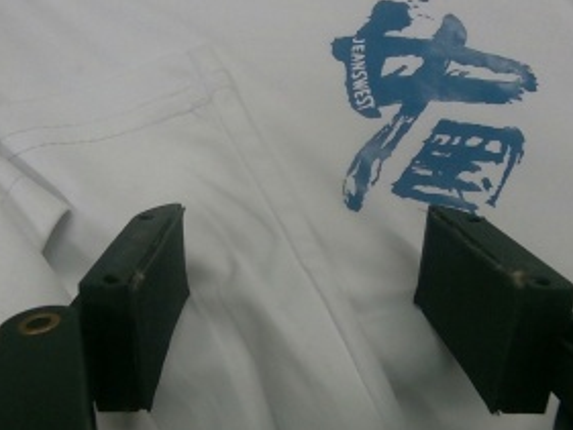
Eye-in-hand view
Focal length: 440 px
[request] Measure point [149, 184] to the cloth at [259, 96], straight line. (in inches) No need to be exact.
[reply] 2
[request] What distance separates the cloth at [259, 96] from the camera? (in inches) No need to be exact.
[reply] 6
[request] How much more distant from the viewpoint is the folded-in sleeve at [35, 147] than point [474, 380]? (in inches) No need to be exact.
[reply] 2
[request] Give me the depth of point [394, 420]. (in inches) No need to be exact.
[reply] 4
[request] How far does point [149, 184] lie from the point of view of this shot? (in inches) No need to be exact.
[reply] 5
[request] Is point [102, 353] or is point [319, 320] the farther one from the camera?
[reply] point [319, 320]
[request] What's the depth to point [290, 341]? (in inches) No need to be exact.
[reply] 4
